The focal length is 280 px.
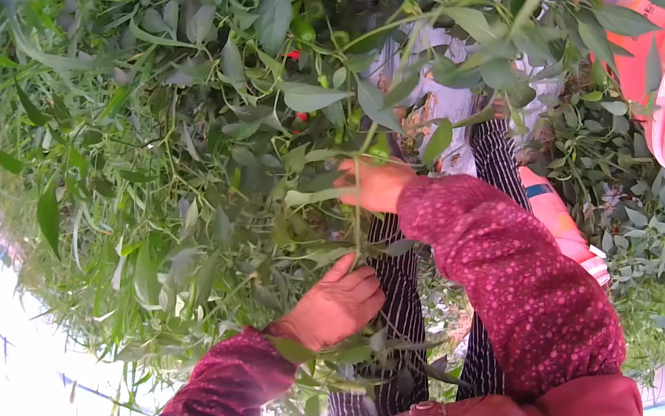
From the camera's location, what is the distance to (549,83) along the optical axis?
46.0 centimetres

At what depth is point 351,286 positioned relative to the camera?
12.72 inches

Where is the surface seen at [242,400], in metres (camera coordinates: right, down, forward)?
(-0.106, 0.206, 0.248)

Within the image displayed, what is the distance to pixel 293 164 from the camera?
1.245 ft

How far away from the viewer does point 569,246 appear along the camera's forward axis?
46.2 centimetres

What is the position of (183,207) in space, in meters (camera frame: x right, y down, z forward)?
(-0.203, -0.004, 0.348)

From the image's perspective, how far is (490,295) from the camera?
0.205 metres

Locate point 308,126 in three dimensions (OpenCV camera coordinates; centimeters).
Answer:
(-3.8, -12.3, 41.6)

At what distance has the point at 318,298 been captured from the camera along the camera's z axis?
0.318 metres

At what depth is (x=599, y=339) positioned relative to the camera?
0.111 m

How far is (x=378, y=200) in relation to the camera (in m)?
0.318

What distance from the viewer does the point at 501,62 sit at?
0.146 m

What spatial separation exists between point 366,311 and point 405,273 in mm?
188
